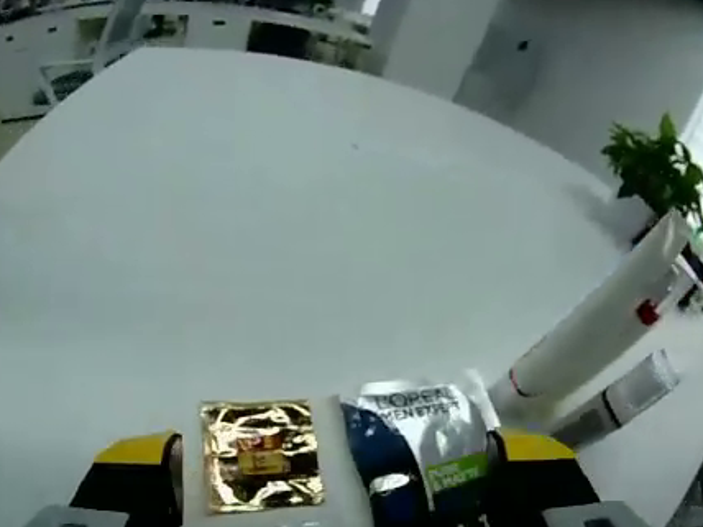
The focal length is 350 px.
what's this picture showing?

a gripper's view of a white tabletop with two shiny packets up close, and some pale tube-like containers and a green plant off to the right.

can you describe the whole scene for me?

a mostly empty white table fills the view, with a shiny gold packet and a silver, blue and green l'oreal men expert packet near the bottom between two black and yellow gripper fingers. on the right there are two pale tube-like containers and a leafy green plant. a blurry room with white walls and some clutter is visible at the back.

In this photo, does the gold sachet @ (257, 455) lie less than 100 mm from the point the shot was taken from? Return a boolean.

False

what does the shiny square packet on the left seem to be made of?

metallic foil or foil-like plastic

